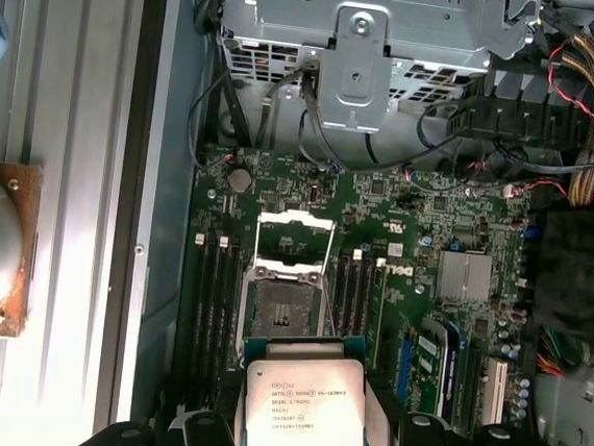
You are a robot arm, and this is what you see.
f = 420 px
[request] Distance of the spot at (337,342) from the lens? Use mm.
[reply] About 157 millimetres.
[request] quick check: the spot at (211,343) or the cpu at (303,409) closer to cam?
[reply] The cpu at (303,409).
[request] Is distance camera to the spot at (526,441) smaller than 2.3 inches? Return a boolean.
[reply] False
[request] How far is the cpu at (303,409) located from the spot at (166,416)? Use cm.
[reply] About 24.7 centimetres.
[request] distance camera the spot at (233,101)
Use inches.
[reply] About 14.7 inches.
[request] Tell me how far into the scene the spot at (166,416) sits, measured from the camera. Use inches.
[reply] About 13.6 inches.
